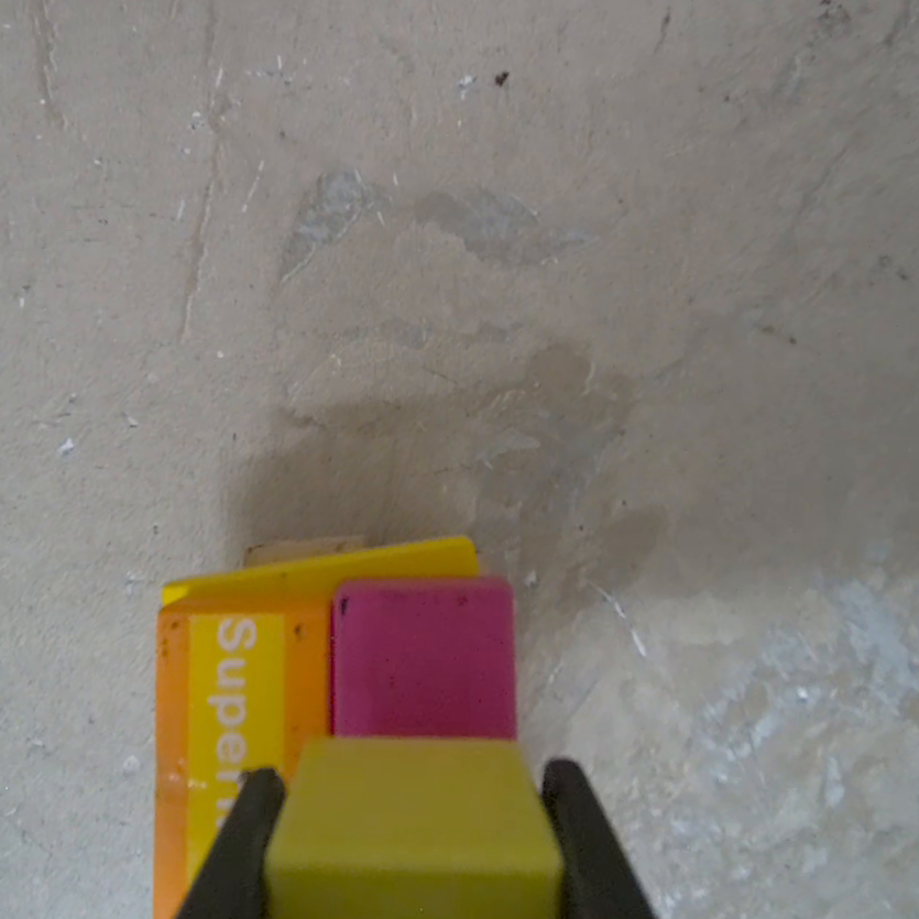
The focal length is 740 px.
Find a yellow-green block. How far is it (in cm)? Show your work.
Position in the image: (409, 852)
Opposite edges: (269, 897), (559, 897)
Apparent size = 559 − 269 = 290 px
Actual size ≈ 2.8 cm
Distance = focal length × actual size ÷ apparent size = 740 × 2.8 ÷ 290 = 7.1 cm
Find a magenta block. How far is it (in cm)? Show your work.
Position in the image: (424, 636)
Opposite edges: (332, 658), (514, 658)
Apparent size = 514 − 332 = 182 px
Actual size ≈ 2.8 cm
Distance = focal length × actual size ÷ apparent size = 740 × 2.8 ÷ 182 = 11.4 cm
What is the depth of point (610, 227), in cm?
16.9
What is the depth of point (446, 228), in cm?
17.1
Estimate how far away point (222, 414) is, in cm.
16.8
